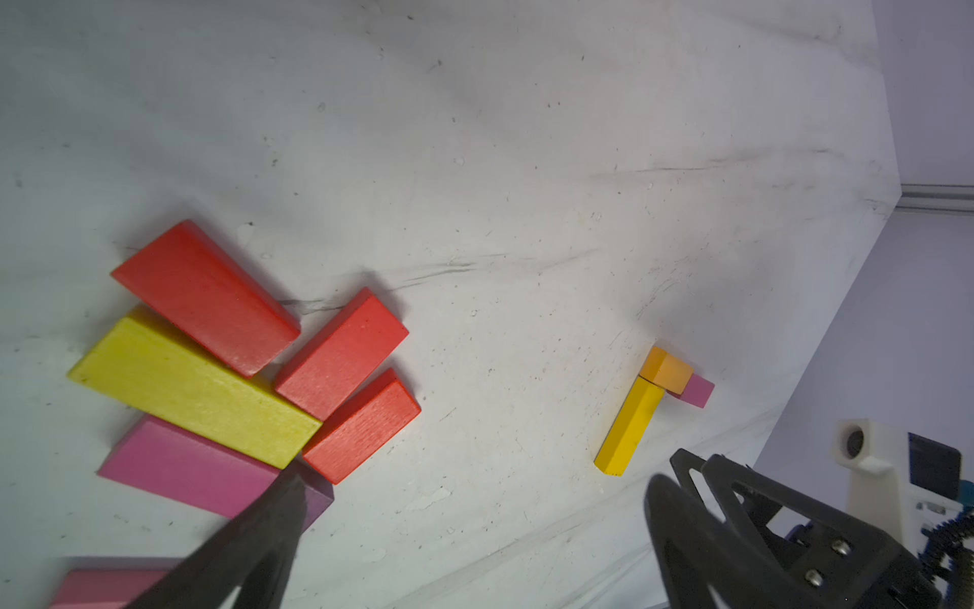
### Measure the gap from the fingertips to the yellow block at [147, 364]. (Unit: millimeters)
approximately 136 millimeters

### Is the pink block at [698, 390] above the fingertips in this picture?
yep

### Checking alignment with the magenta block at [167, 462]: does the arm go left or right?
left

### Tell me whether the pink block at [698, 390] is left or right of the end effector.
right

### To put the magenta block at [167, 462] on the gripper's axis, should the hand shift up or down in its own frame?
down

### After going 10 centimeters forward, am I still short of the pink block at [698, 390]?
yep

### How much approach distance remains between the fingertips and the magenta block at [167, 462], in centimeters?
approximately 3.8 centimeters

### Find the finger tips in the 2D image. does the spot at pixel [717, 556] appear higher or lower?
lower

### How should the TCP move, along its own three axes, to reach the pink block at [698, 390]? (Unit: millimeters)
right 231 millimeters, down 153 millimeters, forward 219 millimeters

